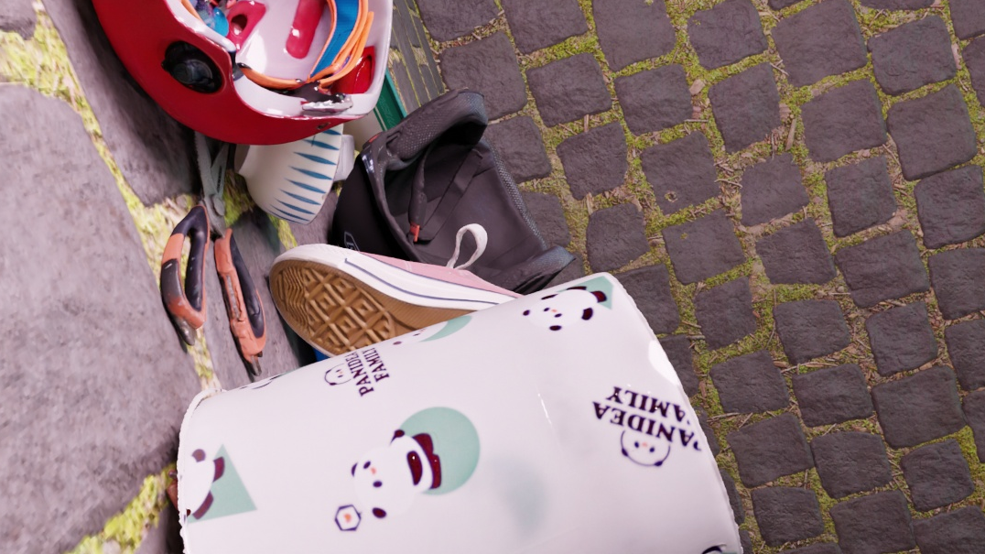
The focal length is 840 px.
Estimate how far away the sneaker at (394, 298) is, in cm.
65.9
